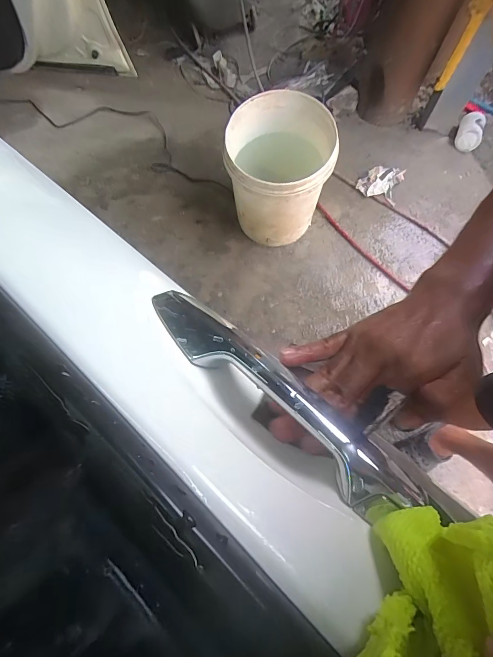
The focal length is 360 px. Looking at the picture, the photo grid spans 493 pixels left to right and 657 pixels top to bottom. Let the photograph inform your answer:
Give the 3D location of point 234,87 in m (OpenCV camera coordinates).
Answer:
(-0.051, -1.005, 1.508)

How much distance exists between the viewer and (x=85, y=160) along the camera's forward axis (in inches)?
54.40

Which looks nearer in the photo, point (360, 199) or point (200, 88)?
point (360, 199)

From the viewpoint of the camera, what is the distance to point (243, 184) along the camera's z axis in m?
0.955

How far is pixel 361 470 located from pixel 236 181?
92.3 centimetres

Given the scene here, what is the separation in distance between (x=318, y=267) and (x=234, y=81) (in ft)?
3.001

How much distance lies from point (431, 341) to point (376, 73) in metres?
1.459

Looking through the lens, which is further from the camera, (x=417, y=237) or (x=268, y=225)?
(x=417, y=237)

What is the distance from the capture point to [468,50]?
1088mm

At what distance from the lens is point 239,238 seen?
131.5 centimetres

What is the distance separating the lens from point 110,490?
13.4cm

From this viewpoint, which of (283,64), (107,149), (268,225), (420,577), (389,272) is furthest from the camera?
(283,64)

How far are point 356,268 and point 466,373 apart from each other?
108.5 cm

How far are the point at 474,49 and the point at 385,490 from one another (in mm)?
1447

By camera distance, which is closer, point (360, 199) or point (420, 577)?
point (420, 577)

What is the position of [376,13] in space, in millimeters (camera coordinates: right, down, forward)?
(477, -1155, 1324)

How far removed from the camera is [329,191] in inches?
53.84

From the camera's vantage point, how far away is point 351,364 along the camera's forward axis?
255 millimetres

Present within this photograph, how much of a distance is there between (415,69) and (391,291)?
785 millimetres

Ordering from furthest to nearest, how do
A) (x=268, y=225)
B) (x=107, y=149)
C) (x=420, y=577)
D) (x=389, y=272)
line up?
(x=107, y=149) > (x=389, y=272) > (x=268, y=225) > (x=420, y=577)

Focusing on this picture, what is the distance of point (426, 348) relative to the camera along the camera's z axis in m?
0.247

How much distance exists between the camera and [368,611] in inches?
5.41

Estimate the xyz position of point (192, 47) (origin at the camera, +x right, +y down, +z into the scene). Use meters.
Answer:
(-0.236, -1.236, 1.587)
